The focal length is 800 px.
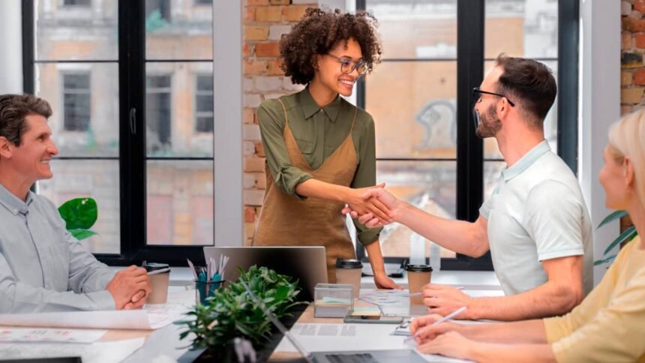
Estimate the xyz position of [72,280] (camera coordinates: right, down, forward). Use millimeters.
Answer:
(-800, 318, 2549)

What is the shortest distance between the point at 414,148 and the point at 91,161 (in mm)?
1695

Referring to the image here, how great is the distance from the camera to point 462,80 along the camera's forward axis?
13.2 feet

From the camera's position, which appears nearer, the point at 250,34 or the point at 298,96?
the point at 298,96

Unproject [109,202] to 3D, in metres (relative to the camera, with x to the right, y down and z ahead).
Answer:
(-1.12, 0.11, 4.20)

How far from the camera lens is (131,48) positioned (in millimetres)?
4156

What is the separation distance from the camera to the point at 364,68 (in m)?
2.94

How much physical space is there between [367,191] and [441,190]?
1409 mm

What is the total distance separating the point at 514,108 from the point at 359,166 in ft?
2.77

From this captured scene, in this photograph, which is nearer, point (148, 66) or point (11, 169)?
point (11, 169)

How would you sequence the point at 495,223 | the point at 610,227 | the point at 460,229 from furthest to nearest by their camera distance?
the point at 610,227 → the point at 460,229 → the point at 495,223

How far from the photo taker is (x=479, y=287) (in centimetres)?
371

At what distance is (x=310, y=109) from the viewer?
117 inches

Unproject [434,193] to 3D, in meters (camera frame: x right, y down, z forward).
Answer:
(0.58, 0.06, 4.09)

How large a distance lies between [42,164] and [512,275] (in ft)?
4.81

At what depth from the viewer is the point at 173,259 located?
4.20 metres

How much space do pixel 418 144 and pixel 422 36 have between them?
0.55 meters

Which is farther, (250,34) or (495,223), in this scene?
(250,34)

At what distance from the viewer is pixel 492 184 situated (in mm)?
4062

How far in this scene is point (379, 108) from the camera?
4.10 m

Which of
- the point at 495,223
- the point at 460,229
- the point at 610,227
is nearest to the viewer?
the point at 495,223

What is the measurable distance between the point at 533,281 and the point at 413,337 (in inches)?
16.6

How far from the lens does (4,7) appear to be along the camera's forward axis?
4.14 meters
